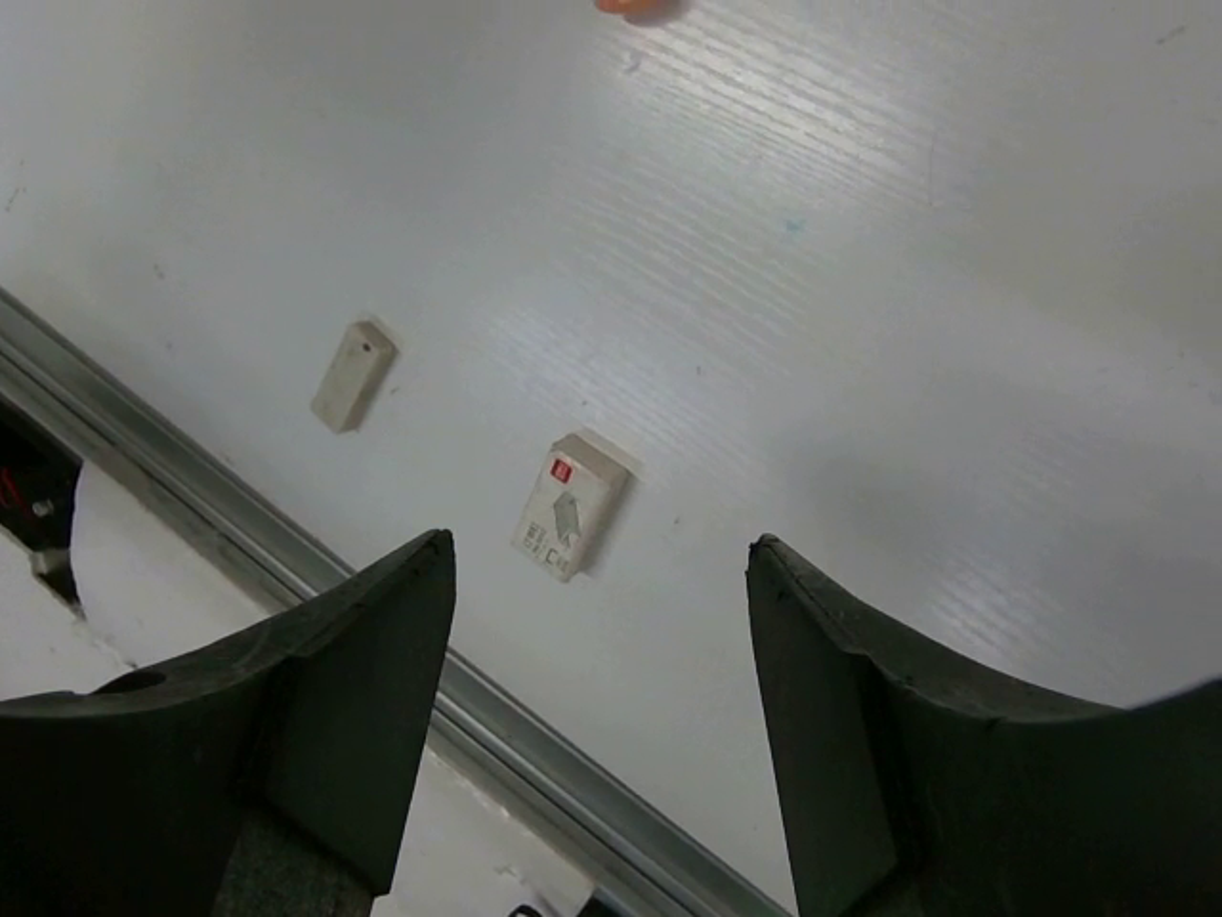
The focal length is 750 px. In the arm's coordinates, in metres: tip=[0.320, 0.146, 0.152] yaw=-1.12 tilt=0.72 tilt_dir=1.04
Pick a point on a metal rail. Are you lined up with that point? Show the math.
Metal rail: pixel (646, 868)
Spot straight below the gripper: (782, 408)
Gap right in the image ~ -0.055 m
Gap up in the image ~ -0.240 m
Image right, in the arm's axes = (cos(yaw), sin(yaw)) = (cos(-1.12), sin(-1.12)) = (0.436, -0.900)
Image up, in the arm's axes = (-sin(yaw), cos(yaw)) = (0.900, 0.436)
Move = gap right * image right + gap up * image up = -0.055 * (0.436, -0.900) + (-0.240) * (0.900, 0.436) = (-0.240, -0.055) m
Target = tip + move = (0.320, 0.146) + (-0.240, -0.055) = (0.080, 0.091) m
Length of the move = sqrt((-0.240)**2 + (-0.055)**2) = 0.246 m
Lined up (within 0.02 m)? 0.246 >= 0.02, so no
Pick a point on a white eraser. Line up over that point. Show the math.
White eraser: pixel (579, 486)
Spot straight below the gripper: (782, 408)
Gap right in the image ~ -0.075 m
Gap up in the image ~ -0.036 m
Image right, in the arm's axes = (cos(yaw), sin(yaw)) = (cos(-1.12), sin(-1.12)) = (0.436, -0.900)
Image up, in the arm's axes = (-sin(yaw), cos(yaw)) = (0.900, 0.436)
Move = gap right * image right + gap up * image up = -0.075 * (0.436, -0.900) + (-0.036) * (0.900, 0.436) = (-0.065, 0.052) m
Target = tip + move = (0.320, 0.146) + (-0.065, 0.052) = (0.255, 0.198) m
Length of the move = sqrt((-0.065)**2 + 0.052**2) = 0.083 m
Lined up before moving (within 0.02 m)? 0.083 >= 0.02, so no
